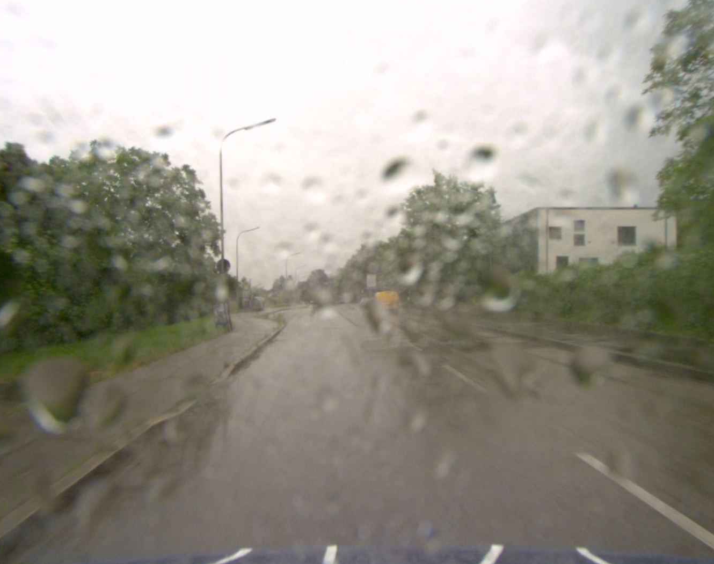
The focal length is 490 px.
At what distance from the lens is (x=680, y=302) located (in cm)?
1407

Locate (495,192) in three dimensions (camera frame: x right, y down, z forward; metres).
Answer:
(15.31, -9.96, 56.27)

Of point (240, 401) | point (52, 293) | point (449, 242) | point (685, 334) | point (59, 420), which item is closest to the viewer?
point (59, 420)

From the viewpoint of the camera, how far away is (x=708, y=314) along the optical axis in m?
12.9

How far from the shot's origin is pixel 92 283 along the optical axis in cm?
1501

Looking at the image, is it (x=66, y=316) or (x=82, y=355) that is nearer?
(x=82, y=355)

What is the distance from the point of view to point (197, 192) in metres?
33.7

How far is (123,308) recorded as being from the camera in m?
18.7

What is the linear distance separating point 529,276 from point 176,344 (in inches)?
931

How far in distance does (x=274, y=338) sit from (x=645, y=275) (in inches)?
505

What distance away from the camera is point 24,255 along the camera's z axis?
10946 mm

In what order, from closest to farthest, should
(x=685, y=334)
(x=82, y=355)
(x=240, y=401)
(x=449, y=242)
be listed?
(x=240, y=401), (x=82, y=355), (x=685, y=334), (x=449, y=242)

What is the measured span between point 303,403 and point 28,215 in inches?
346

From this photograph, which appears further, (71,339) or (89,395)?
(71,339)

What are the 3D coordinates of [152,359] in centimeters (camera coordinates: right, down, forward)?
(-473, 180, 1090)

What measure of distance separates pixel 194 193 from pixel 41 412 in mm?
29727

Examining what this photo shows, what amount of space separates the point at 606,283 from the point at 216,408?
1652cm

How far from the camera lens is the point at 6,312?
32.8 ft

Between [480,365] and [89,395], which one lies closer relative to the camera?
[89,395]

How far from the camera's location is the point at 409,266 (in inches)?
2187

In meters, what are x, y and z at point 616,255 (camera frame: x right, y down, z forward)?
(26.50, -2.68, 52.00)

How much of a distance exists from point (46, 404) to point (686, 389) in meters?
10.3

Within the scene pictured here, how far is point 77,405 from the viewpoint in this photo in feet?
22.9
